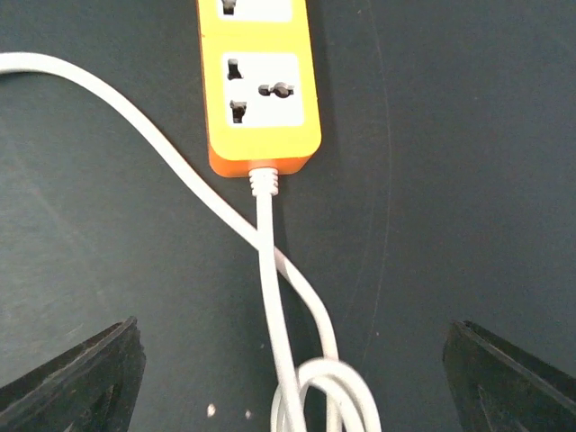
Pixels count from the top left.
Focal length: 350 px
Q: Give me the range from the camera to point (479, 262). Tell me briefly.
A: Relative to the camera, point (479, 262) sits at a depth of 20.3 cm.
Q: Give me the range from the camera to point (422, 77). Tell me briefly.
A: Relative to the camera, point (422, 77) sits at a depth of 21.1 cm.
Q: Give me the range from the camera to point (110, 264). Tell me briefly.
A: Relative to the camera, point (110, 264) sits at a depth of 16.2 cm.
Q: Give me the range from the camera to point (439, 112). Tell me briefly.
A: Relative to the camera, point (439, 112) sits at a depth of 21.0 cm.
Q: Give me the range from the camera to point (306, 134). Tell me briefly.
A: Relative to the camera, point (306, 134) sits at a depth of 15.7 cm.
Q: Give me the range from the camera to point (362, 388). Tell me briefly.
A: Relative to the camera, point (362, 388) sits at a depth of 15.3 cm.
